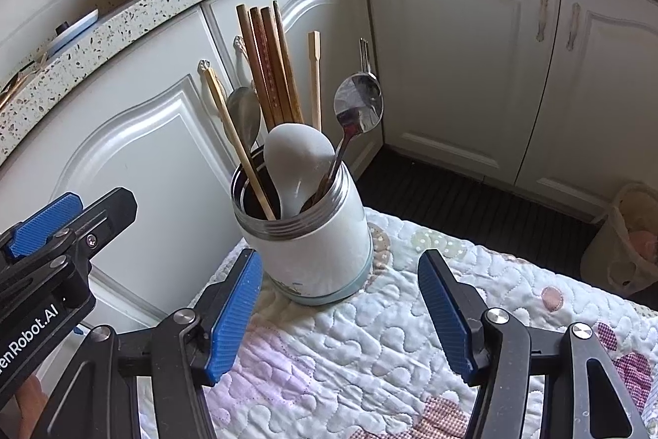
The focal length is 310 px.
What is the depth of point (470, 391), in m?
0.187
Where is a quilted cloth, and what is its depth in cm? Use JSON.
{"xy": [383, 362], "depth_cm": 22.1}
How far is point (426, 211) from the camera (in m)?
0.895
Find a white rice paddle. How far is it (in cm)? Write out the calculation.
Position in the image: (296, 163)
Endpoints: (289, 123), (311, 196)
Size in the image = √((311 - 289)² + (196 - 123)²) = 76 px
Real size ≈ 5.5 cm
Depth = focal length × real size / size in the image = 310 × 5.5 / 76 = 22.4 cm
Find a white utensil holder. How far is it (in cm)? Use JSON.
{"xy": [313, 247], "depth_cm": 20.3}
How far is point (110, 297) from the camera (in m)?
0.349
